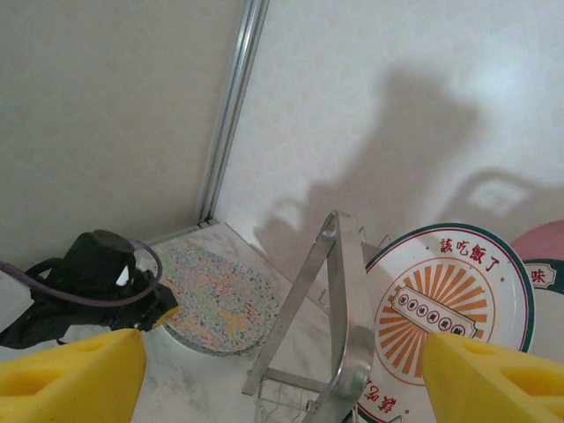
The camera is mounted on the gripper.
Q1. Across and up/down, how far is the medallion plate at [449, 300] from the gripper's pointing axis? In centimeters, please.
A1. right by 13.5 / down by 10.9

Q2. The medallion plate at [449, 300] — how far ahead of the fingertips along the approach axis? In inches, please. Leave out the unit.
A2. 6.2

